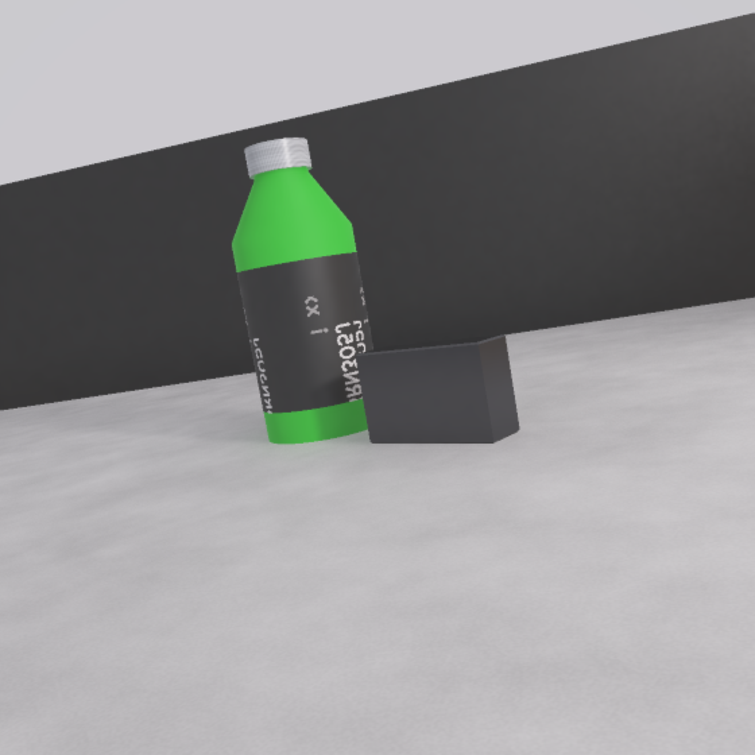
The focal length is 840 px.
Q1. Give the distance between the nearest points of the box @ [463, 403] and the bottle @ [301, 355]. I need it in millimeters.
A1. 26

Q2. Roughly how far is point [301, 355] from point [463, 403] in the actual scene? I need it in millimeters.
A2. 92

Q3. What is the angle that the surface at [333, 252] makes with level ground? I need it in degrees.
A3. 89

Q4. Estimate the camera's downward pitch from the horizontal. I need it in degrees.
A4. 7

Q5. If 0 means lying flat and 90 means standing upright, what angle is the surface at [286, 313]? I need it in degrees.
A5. 90

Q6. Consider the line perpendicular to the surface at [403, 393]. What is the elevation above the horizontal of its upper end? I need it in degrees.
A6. 0

